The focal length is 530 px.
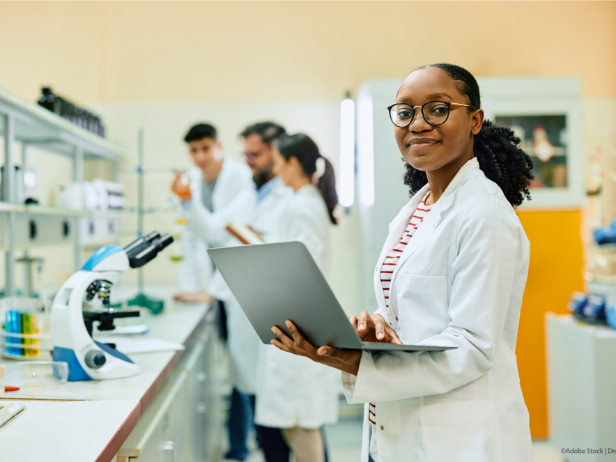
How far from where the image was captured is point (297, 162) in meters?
2.24

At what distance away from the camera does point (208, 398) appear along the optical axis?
8.19 ft

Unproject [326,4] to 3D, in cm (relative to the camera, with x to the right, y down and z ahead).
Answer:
(13, -157, 367)

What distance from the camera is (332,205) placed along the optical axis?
2292 mm

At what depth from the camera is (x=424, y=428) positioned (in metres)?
0.96

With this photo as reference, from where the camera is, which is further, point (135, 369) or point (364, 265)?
point (364, 265)

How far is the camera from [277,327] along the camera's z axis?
992 millimetres

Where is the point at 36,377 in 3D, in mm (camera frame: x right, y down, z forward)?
(-698, 376, 1355)

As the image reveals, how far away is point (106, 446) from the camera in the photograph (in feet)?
3.13

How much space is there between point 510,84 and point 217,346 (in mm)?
2157

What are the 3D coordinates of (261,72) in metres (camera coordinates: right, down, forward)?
(-0.33, -1.12, 3.72)

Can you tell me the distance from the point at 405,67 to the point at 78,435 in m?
3.21

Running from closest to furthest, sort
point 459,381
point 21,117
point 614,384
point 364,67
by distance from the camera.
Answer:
point 459,381 < point 614,384 < point 21,117 < point 364,67

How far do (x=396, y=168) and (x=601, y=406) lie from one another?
136 centimetres

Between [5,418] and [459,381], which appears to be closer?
[459,381]

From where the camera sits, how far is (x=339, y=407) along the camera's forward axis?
3.49 m

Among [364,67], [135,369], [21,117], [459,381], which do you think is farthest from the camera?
[364,67]

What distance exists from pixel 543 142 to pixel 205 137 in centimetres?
195

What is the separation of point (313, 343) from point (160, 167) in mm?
3072

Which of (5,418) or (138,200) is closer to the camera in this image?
(5,418)

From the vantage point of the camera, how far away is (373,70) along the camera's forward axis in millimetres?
3673

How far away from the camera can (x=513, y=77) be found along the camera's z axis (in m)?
2.40

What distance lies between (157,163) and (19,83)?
0.98m
